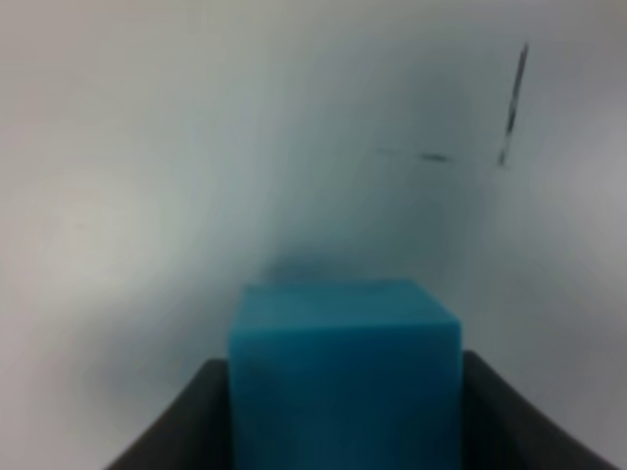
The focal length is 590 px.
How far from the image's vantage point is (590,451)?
0.092 m

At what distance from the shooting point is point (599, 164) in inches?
6.37

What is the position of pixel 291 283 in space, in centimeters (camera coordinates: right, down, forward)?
(-0.5, 1.2, 15.6)

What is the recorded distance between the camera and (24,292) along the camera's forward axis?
0.151 meters

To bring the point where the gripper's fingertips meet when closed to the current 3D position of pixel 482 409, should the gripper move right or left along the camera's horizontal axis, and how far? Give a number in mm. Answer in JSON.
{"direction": "right", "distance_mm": 29}

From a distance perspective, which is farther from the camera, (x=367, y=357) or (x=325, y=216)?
(x=325, y=216)

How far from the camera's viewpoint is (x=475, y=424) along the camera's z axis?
4.70 inches

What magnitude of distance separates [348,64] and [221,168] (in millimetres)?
42

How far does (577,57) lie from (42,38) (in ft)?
0.444

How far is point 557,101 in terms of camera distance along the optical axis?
0.520ft

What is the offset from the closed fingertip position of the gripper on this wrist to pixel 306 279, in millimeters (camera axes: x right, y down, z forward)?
(-6, -20, 38)

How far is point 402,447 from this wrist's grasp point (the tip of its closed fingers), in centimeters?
1.8

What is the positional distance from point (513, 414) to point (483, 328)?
0.053m

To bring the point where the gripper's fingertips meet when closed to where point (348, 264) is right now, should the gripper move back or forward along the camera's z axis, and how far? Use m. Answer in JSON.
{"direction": "forward", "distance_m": 0.039}

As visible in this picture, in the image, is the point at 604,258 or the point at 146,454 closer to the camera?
the point at 146,454

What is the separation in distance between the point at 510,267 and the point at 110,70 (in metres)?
0.116

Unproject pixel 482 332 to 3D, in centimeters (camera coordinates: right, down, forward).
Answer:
(4.7, 2.6, 16.5)

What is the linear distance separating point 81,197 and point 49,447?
7.8cm

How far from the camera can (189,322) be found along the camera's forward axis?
15.6 cm

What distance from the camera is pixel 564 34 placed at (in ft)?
0.512

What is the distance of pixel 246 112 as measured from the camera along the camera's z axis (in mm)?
150

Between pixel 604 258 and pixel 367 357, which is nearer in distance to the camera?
pixel 367 357

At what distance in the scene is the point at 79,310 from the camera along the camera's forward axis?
15.3 centimetres

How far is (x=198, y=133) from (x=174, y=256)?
0.105 feet

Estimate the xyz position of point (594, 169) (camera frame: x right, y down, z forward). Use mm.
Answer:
(77, -19, 162)
